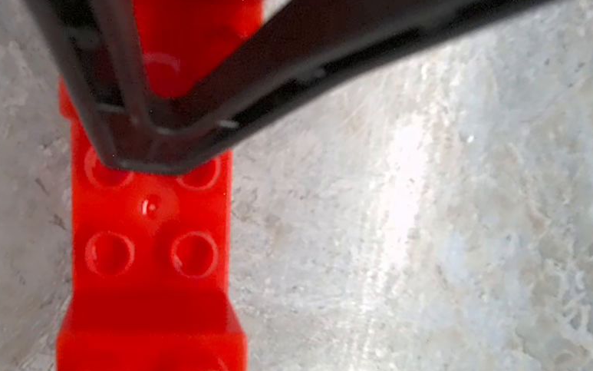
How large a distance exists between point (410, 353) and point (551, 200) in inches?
2.20

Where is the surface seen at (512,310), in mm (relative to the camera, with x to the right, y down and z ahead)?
(58, 33, 171)

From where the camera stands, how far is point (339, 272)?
153mm

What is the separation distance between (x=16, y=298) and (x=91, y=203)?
0.06 metres

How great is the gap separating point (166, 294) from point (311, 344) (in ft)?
0.23

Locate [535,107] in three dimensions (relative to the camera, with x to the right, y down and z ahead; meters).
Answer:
(0.061, -0.020, 0.165)

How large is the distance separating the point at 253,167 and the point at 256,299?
35 millimetres

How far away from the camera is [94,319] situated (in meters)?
0.08

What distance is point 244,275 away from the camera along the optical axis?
0.14 meters

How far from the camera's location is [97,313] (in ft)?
0.28

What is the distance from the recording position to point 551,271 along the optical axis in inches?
6.83

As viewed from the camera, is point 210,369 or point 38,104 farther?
point 38,104

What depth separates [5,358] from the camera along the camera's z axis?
12.6 centimetres

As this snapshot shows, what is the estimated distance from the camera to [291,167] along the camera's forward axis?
14.5 centimetres

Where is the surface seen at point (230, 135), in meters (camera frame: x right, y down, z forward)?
(-0.010, -0.007, 0.074)

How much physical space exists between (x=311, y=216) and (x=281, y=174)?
0.01 meters

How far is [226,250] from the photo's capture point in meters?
0.10

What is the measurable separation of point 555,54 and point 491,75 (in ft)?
0.06

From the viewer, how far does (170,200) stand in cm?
9.6
